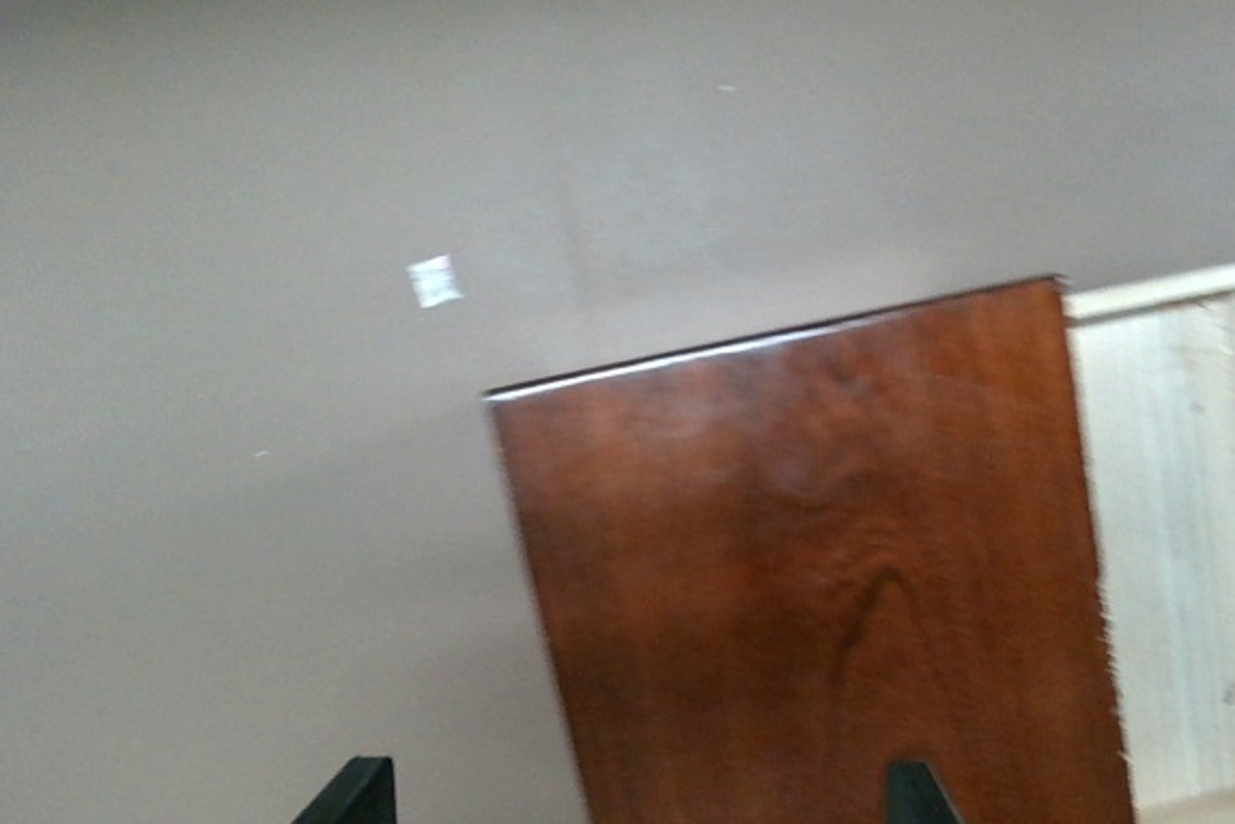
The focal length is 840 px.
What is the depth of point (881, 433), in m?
0.37
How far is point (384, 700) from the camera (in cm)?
59.0
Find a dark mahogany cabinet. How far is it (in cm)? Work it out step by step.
Position in the image: (818, 631)
Edge pixels: (555, 681), (1103, 605)
Size in pixels = √((1103 - 555)² + (681 - 605)²) = 553 px
Actual size ≈ 25.3 cm
Distance = focal length · actual size / size in pixels = 840 · 25.3 / 553 = 38.4 cm
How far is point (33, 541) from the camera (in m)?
0.56
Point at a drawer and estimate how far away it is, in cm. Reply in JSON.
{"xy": [1208, 586], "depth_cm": 48.4}
